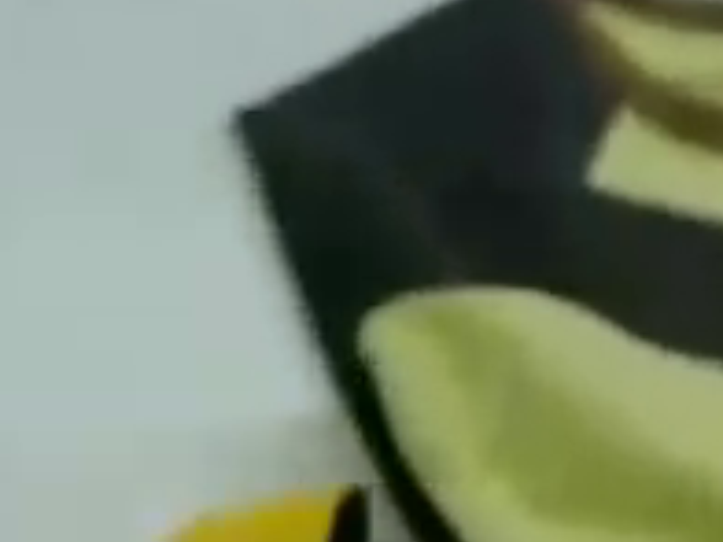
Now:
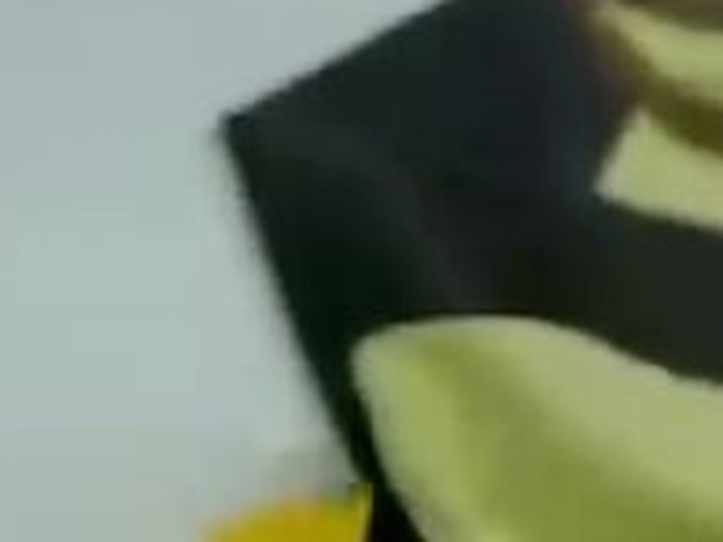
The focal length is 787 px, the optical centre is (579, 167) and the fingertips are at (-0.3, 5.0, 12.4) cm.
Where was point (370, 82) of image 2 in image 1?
[374, 80]
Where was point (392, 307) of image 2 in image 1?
[400, 282]
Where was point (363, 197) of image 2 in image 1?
[365, 185]
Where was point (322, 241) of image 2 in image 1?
[330, 227]
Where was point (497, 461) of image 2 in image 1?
[500, 418]
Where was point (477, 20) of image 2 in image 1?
[474, 23]
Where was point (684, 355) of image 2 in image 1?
[673, 334]
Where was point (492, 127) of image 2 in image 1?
[486, 122]
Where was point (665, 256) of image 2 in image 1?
[653, 242]
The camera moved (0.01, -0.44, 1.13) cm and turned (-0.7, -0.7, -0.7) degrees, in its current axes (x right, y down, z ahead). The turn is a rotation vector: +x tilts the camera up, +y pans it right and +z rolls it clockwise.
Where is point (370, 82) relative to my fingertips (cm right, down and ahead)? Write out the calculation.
Same point in image 1: (374, 80)
Lens distortion: small
With the camera's turn undone = (374, 80) rotated by (0.7, 0.7, 0.7) degrees = (385, 68)
Disparity in x = 385 - 370 = 15 px
Pixels from centre = 385 - 579 = -194 px
Depth = (focal length * move right - pixels from centre * move ahead) / disparity = (787 * 0.01 - (-194) * 1.13) / 15 = (7.87 - (-219.22)) / 15 = 227.09 / 15 = 15.1 cm
Right of the camera = (x - centre x) * depth / focal length = (370 - 579) * 15.1 / 787 = -4.0 cm
Down from the camera = (y - centre y) * depth / focal length = (82 - 167) * 15.1 / 787 = -1.6 cm
From the fingertips = (right, down, depth) - fingertips = (-4.0, -1.6, 15.1) - (-0.3, 5.0, 12.4) = (-3.7, -6.6, 2.7) cm
Between the fingers? no
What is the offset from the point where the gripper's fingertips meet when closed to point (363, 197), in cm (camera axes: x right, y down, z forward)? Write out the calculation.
Same point in image 1: (365, 185)
Lens distortion: small
With the camera's turn undone = (365, 185) rotated by (0.7, 0.7, 0.7) degrees = (375, 173)
Disparity in y = 173 - 197 = -24 px
Pixels from centre = 173 - 167 = 6 px
Depth = (focal length * move down - pixels from centre * move ahead) / disparity = (787 * (-0.44) - 6 * 1.13) / (-24) = (-346.28 - 6.78) / (-24) = -353.06 / (-24) = 14.7 cm
Right of the camera ~ -4.2 cm
Down from the camera ~ 0.6 cm
From the fingertips = (right, down, depth) - fingertips = (-4.2, 0.6, 14.7) - (-0.3, 5.0, 12.4) = (-3.9, -4.4, 2.3) cm
Between the fingers? no
